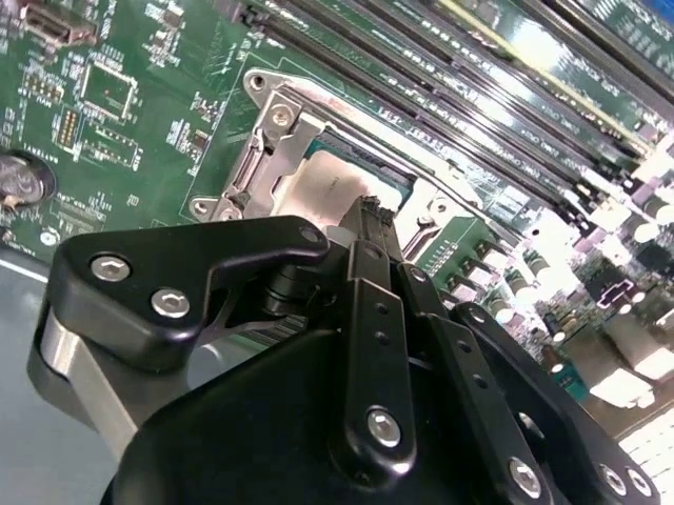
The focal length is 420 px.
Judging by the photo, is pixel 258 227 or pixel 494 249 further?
pixel 494 249

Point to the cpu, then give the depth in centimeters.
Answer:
(321, 190), 15.8 centimeters

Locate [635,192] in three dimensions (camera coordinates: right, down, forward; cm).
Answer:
(10.5, -2.0, 14.4)

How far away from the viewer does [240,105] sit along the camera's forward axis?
0.489ft

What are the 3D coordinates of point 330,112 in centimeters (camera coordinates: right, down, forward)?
(-0.2, -4.8, 14.6)

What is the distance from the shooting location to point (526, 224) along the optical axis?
0.566ft

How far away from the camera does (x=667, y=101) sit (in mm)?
138

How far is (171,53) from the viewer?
140mm

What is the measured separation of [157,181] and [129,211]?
0.067ft

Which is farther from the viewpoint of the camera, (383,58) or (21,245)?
(21,245)

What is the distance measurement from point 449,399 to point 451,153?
0.10m

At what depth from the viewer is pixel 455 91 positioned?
14.3 centimetres

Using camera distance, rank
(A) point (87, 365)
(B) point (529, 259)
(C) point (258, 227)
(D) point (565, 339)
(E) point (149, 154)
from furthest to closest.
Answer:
1. (D) point (565, 339)
2. (B) point (529, 259)
3. (E) point (149, 154)
4. (C) point (258, 227)
5. (A) point (87, 365)

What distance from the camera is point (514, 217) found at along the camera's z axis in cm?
17.1

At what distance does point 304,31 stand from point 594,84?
101 mm

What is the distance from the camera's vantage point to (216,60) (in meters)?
0.14

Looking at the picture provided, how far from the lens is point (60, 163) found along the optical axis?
0.16 meters
